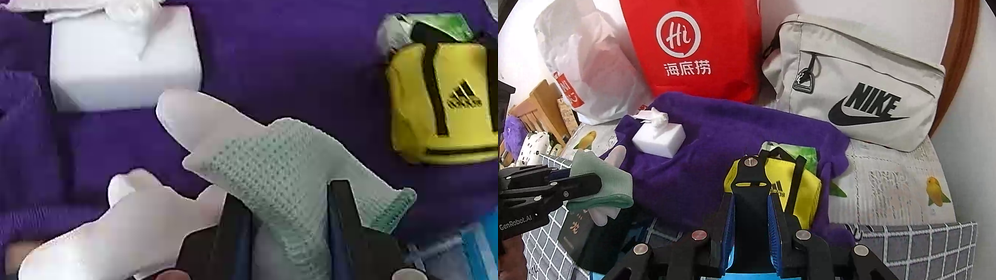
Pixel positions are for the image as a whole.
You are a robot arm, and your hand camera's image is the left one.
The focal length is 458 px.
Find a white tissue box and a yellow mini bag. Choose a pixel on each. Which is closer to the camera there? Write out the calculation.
White tissue box: pixel (125, 60), depth ≈ 22.4 cm
Yellow mini bag: pixel (455, 105), depth ≈ 27.7 cm
Depths: 22.4 < 27.7
Closer to the camera: white tissue box
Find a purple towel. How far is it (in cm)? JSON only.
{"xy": [296, 1], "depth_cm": 32.5}
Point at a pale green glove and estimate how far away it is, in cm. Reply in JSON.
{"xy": [296, 164], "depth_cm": 11.1}
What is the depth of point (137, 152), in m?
0.23
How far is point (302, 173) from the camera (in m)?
0.11
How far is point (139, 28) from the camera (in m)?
0.23
